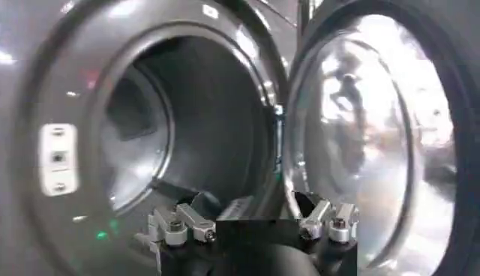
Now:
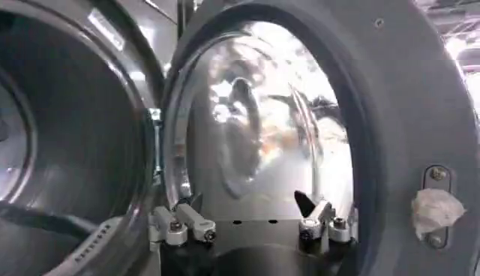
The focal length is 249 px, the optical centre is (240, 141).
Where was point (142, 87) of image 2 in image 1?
[269, 85]
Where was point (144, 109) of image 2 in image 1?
[269, 105]
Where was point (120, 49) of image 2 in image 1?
[255, 54]
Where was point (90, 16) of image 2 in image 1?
[237, 31]
